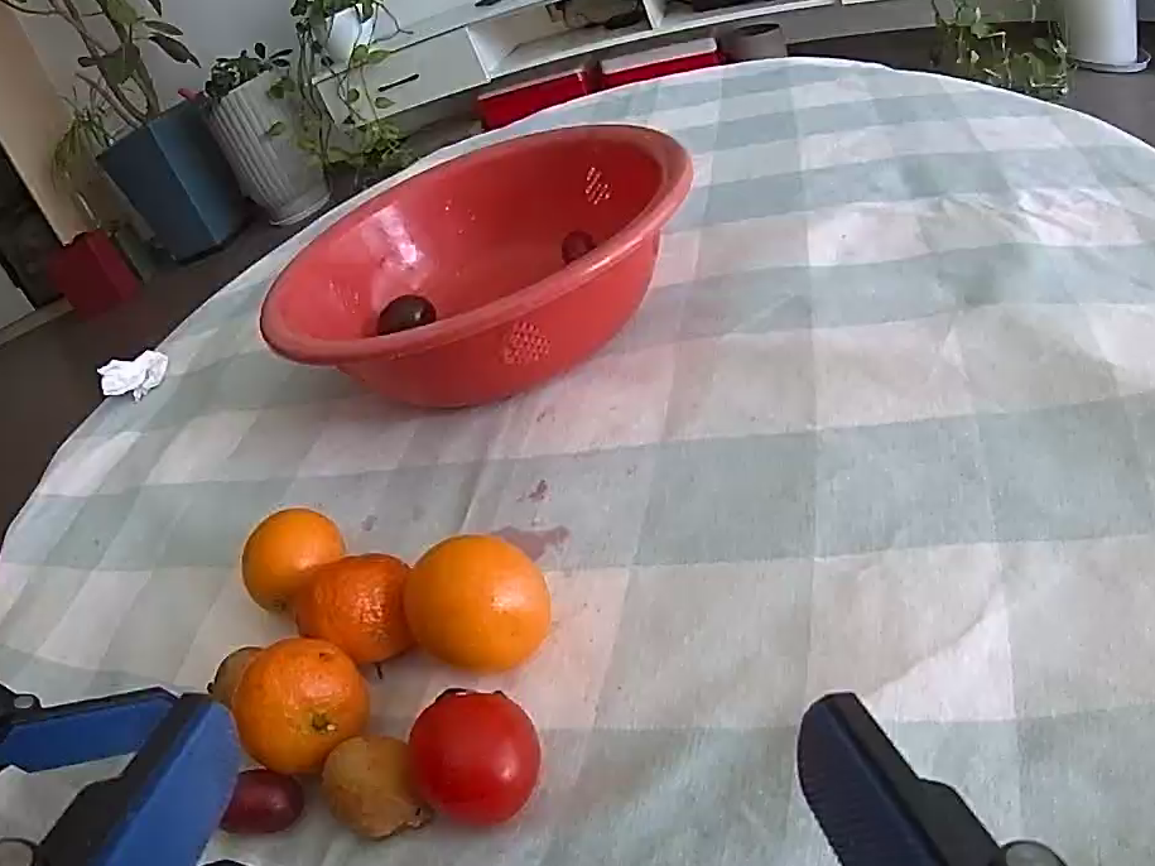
Query: To slide the tomato at (472, 745) away from the white tissue, which way do I push it, right or left, from the camera's view?
(a) right
(b) left
Result: a
Query: Laying a cloth over one half of the frame, left or right, which half leaves the white tissue covered?
(a) right
(b) left
Result: b
Query: Using a depth slice that isolates whichever of the tomato at (472, 745) and the white tissue is nearer, would the slice contain the white tissue?
(a) no
(b) yes
Result: a
Query: With y pointing up, when moving the mouse from the tomato at (472, 745) to the white tissue, is the vertical offset positive or negative?
(a) negative
(b) positive
Result: b
Query: A curtain is raised over the photo from its bottom edge. Which of the tomato at (472, 745) or the white tissue gets covered first?
(a) the white tissue
(b) the tomato
Result: b
